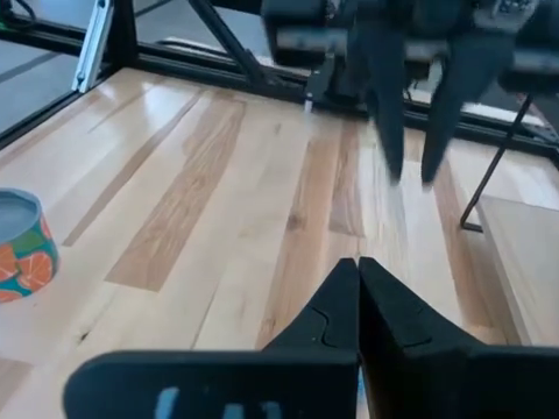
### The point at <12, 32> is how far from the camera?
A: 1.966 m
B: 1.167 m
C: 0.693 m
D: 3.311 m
C

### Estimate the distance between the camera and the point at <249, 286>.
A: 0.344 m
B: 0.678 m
A

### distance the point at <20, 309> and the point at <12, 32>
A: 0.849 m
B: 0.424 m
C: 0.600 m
C

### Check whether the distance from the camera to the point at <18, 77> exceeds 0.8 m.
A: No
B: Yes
A

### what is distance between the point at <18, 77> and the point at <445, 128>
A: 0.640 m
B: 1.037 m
A

